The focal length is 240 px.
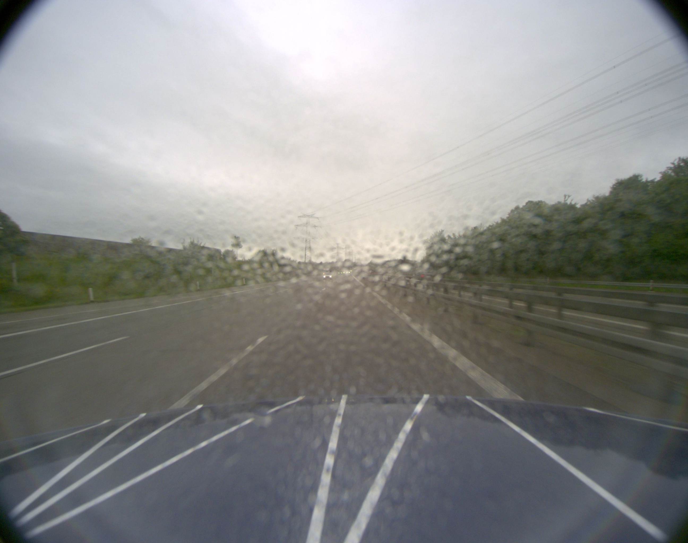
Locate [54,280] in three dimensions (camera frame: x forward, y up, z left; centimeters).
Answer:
(1899, -46, 2284)

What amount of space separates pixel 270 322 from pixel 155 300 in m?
14.0

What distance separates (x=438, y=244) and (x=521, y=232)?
32.7 meters

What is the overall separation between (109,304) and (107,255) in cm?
1474

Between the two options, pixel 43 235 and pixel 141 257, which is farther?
pixel 141 257

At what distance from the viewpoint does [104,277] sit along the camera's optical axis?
893 inches

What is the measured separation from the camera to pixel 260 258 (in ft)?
257

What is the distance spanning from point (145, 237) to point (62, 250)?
30160 millimetres

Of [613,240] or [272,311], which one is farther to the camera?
[613,240]

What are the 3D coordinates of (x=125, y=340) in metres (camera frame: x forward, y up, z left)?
(6.52, -1.78, 5.91)

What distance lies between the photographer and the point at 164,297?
19.9 metres

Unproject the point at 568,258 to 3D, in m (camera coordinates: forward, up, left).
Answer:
(34.26, 2.29, -31.70)

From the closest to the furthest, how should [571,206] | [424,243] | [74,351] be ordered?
[74,351], [571,206], [424,243]

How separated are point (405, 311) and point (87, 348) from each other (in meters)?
9.54

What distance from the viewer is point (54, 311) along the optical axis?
1355 centimetres

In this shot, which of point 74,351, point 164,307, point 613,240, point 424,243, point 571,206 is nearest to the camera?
point 74,351

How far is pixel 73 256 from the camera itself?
2289 centimetres

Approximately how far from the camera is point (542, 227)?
3924 cm

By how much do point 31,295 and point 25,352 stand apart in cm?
1734

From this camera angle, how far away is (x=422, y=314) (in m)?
8.96

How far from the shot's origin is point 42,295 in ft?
55.0

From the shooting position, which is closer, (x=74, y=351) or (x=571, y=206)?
(x=74, y=351)

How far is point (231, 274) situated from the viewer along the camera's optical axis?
4141cm
